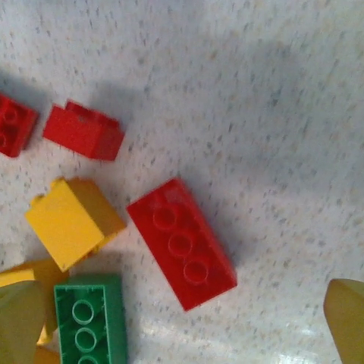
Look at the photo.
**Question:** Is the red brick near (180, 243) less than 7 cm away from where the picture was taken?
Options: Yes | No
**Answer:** No

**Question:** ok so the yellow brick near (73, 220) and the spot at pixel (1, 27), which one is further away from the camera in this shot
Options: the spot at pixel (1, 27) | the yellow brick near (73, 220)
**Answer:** the spot at pixel (1, 27)

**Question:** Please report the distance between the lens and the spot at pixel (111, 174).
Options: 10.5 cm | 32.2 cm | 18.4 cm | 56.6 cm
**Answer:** 18.4 cm

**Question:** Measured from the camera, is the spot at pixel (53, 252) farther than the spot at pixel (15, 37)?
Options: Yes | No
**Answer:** No

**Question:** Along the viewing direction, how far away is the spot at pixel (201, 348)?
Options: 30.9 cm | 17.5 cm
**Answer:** 17.5 cm

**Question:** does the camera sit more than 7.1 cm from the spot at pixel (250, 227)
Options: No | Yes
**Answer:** Yes

